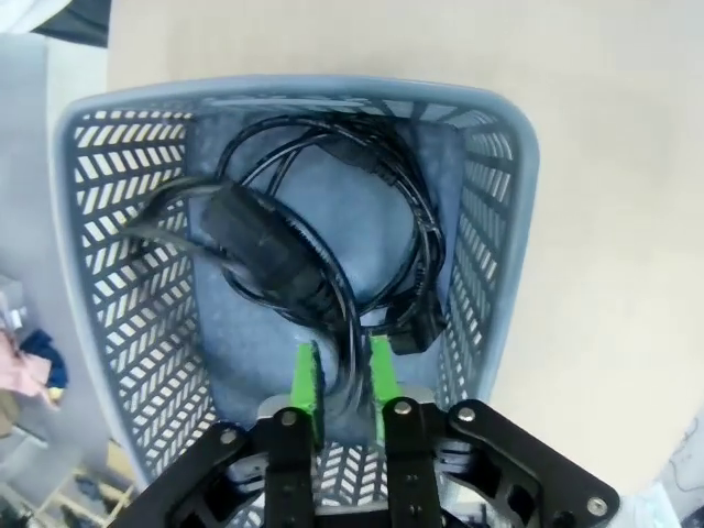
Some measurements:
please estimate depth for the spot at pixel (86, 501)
1944 millimetres

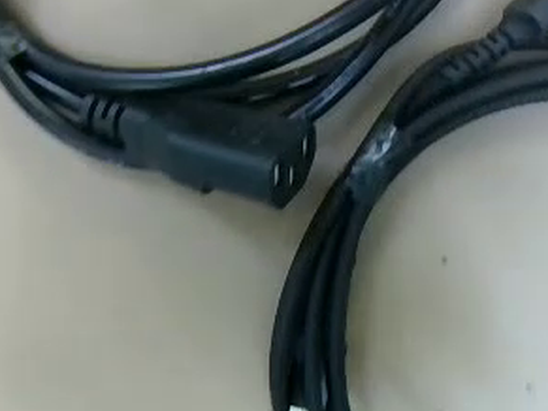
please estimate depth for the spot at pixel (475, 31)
176 millimetres

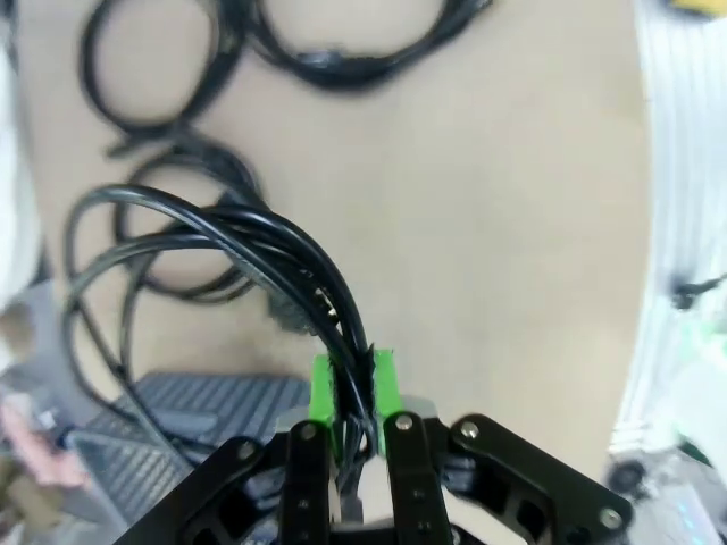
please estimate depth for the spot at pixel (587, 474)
386 millimetres

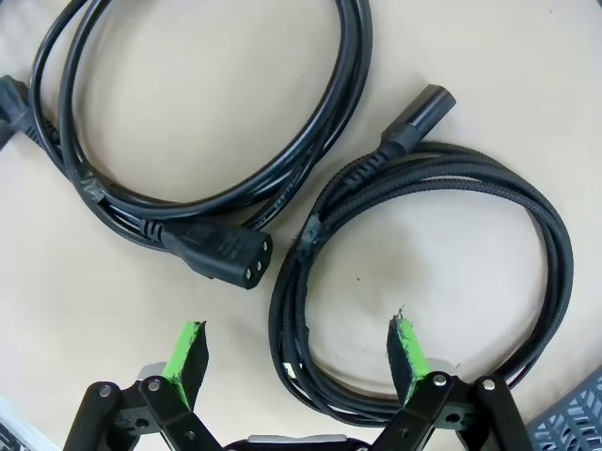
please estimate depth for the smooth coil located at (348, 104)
130 millimetres

